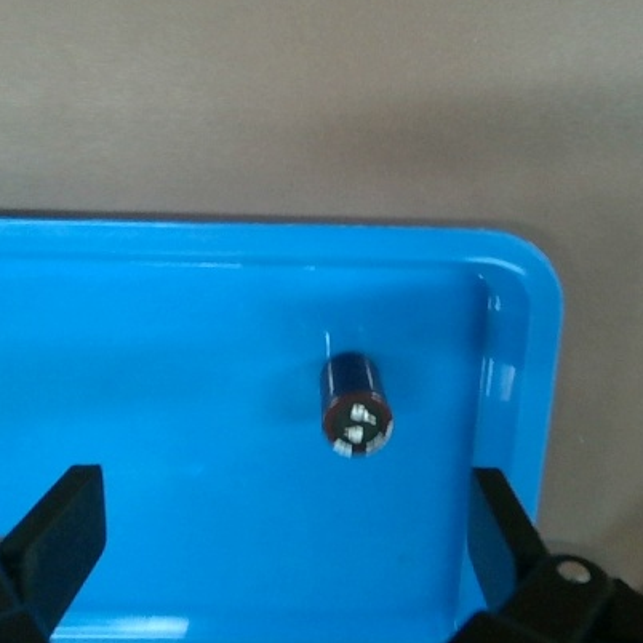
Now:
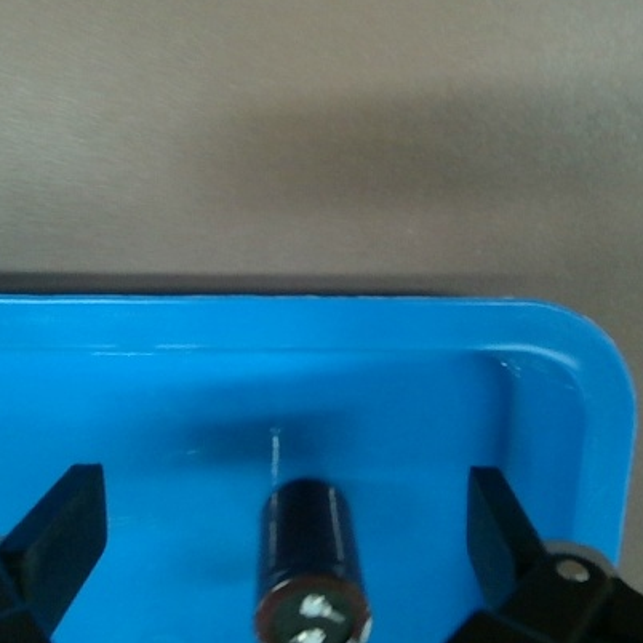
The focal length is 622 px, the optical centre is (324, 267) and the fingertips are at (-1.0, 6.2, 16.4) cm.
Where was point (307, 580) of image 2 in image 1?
[353, 397]
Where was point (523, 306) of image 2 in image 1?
[490, 234]
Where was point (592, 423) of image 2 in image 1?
[534, 309]
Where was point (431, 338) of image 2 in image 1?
[429, 253]
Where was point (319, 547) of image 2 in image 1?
[360, 384]
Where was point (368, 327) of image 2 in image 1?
[387, 246]
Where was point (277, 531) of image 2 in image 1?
[333, 379]
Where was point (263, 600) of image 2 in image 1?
[327, 409]
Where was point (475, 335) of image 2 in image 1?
[458, 251]
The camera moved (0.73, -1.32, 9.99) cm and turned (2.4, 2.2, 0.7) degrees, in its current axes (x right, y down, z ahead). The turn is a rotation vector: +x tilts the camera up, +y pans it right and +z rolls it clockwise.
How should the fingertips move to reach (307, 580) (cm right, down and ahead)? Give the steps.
In image 1: (353, 397)
Lens distortion: small
Corrected for the turn = (353, 397) rotated by (-2.4, -2.2, -0.7) degrees = (331, 424)
Shift in y = 424 − 580 = -156 px
Pixels from centre = 424 − 267 = 157 px
Depth = (focal length × move down − pixels from centre × move ahead) ÷ shift = (622 × (-1.32) − 157 × 9.99) ÷ (-156) = (-821.04 − 1568.43) ÷ (-156) = -2389.47 ÷ (-156) = 15.3 cm
Right of the camera = (x − centre x) × depth ÷ focal length = (307 − 324) × 15.3 ÷ 622 = -0.4 cm
Down from the camera = (y − centre y) × depth ÷ focal length = (580 − 267) × 15.3 ÷ 622 = 7.7 cm
From the fingertips = (right, down, depth) − fingertips = (-0.4, 7.7, 15.3) − (-1.0, 6.2, 16.4) = (0.6, 1.5, -1.1) cm
Between the fingers? maybe
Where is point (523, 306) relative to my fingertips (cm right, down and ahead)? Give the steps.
In image 1: (490, 234)
Lens distortion: small
Corrected for the turn = (490, 234) rotated by (-2.4, -2.2, -0.7) degrees = (464, 258)
Shift in x = 464 − 523 = -59 px
Pixels from centre = 464 − 324 = 140 px
Depth = (focal length × move right − pixels from centre × move ahead) ÷ shift = (622 × 0.73 − 140 × 9.99) ÷ (-59) = (454.06 − 1398.6) ÷ (-59) = -944.54 ÷ (-59) = 16.0 cm
Right of the camera = (x − centre x) × depth ÷ focal length = (523 − 324) × 16.0 ÷ 622 = 5.1 cm
Down from the camera = (y − centre y) × depth ÷ focal length = (306 − 267) × 16.0 ÷ 622 = 1.0 cm
From the fingertips = (right, down, depth) − fingertips = (5.1, 1.0, 16.0) − (-1.0, 6.2, 16.4) = (6.1, -5.2, -0.4) cm
Between the fingers? no
